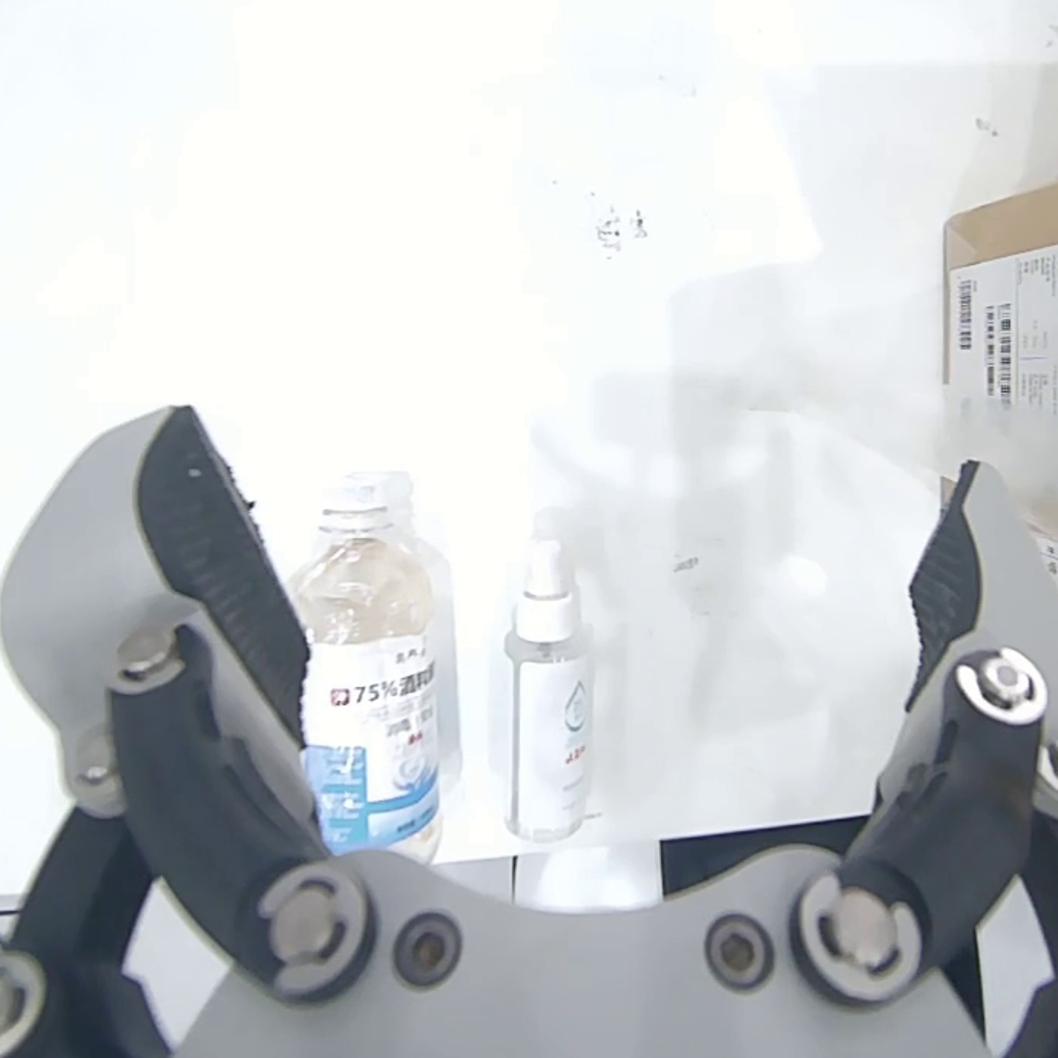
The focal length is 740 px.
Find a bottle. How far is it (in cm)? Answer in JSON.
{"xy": [545, 647], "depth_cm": 33.5}
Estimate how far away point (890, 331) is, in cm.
36.3
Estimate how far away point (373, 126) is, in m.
0.33
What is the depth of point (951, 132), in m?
0.35
